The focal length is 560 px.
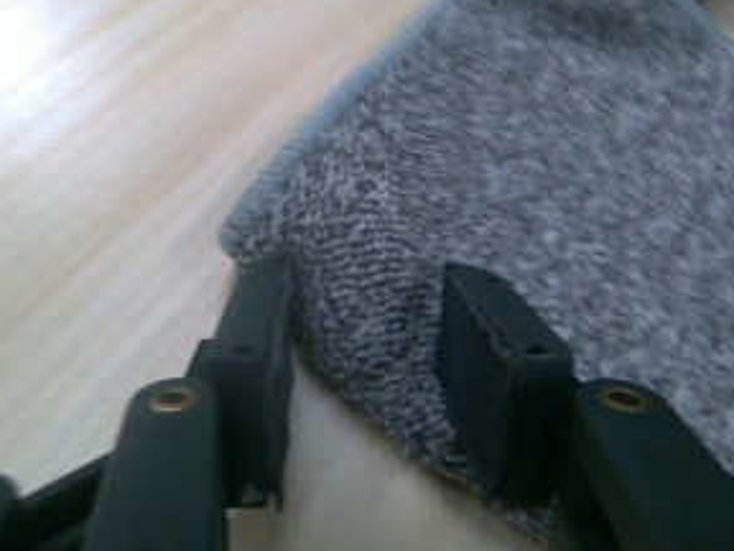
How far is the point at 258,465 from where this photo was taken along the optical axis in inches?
2.70

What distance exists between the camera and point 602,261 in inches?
4.26

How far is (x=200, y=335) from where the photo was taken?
0.11 meters

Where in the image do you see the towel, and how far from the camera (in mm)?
(600, 184), 122 mm

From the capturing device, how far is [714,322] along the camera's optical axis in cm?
10.6

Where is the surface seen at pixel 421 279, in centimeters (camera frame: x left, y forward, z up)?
(-0.9, 9.9, -0.1)

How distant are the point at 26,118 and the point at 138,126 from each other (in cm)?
2.8

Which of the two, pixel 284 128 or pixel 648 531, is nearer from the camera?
pixel 648 531

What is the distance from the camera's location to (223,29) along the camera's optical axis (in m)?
0.15

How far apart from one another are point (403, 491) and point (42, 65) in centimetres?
13.7

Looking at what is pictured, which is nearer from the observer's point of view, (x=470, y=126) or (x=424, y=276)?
(x=424, y=276)

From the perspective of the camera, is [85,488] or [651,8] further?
[651,8]

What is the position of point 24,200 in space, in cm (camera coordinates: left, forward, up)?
(7.8, 11.9, 1.7)

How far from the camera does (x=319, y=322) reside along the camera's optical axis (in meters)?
0.09

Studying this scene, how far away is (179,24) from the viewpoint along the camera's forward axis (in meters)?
0.15

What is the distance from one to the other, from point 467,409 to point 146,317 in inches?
2.65

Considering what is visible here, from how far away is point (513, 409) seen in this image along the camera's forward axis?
7.2 cm

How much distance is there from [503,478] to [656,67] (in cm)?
12.3
